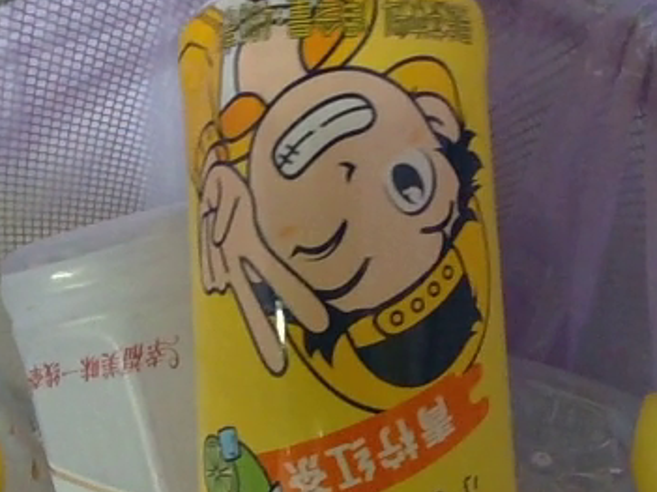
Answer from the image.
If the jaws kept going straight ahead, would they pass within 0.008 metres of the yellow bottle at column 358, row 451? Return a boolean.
False
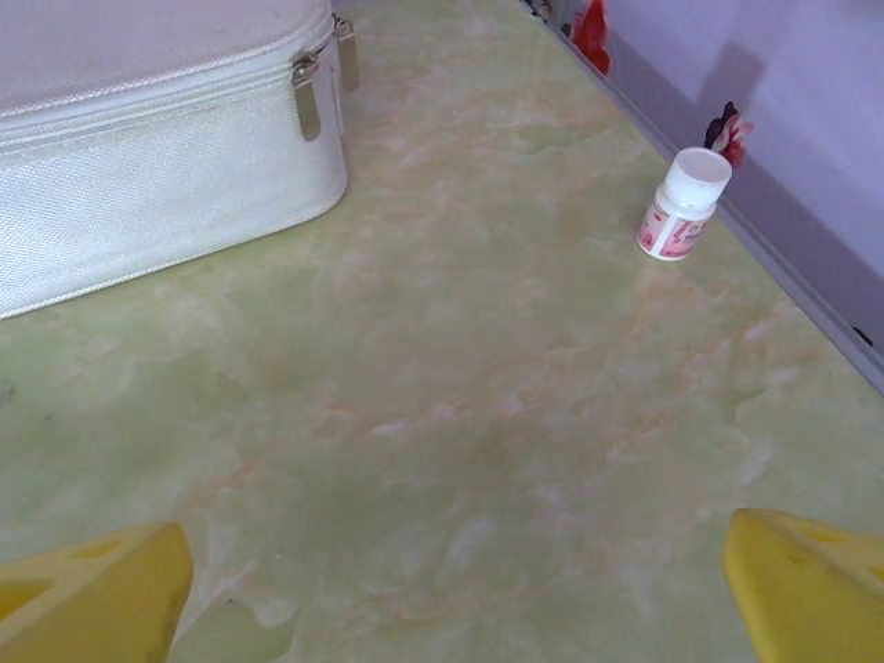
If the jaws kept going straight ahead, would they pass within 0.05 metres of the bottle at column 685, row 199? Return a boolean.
False
